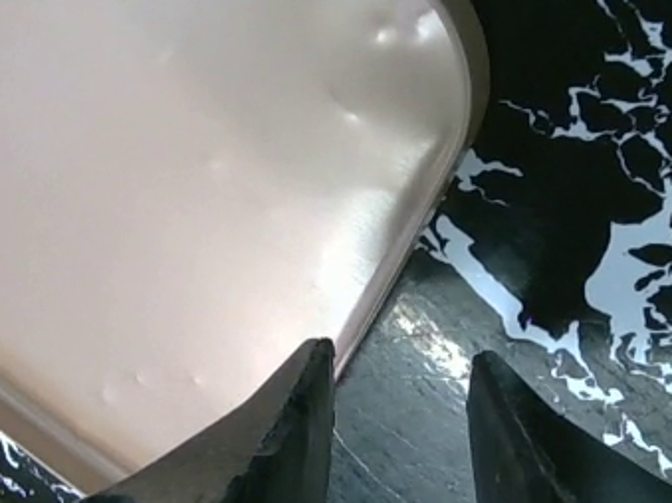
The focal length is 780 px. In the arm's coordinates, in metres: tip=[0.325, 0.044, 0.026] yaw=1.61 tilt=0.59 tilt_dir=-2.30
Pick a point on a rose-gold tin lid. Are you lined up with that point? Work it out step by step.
Rose-gold tin lid: pixel (125, 109)
Going straight down, the gripper lands at: (428, 330)
Error right in the image ≈ -0.070 m
Error up in the image ≈ 0.041 m
Image right, in the arm's axes = (cos(yaw), sin(yaw)) = (cos(1.61), sin(1.61)) = (-0.039, 0.999)
Image up, in the arm's axes = (-sin(yaw), cos(yaw)) = (-0.999, -0.039)
Move = error right · image right + error up · image up = -0.070 · (-0.039, 0.999) + 0.041 · (-0.999, -0.039) = (-0.038, -0.072) m
Goal = tip + move = (0.325, 0.044) + (-0.038, -0.072) = (0.287, -0.028) m
Distance to move = √((-0.038)² + (-0.072)²) = 0.081 m
Lined up (within 0.02 m)? 0.081 ≥ 0.02, so no
